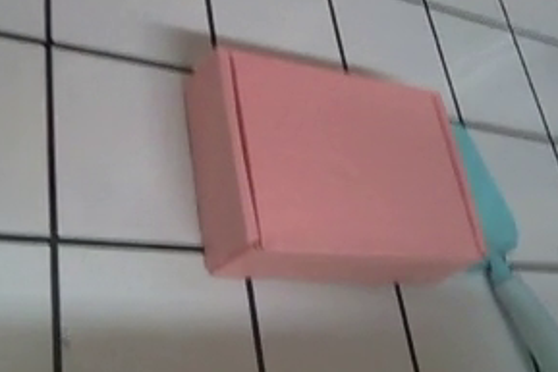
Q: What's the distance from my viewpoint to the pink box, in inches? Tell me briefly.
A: I'd estimate 14.7 inches.
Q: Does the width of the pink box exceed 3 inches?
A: yes
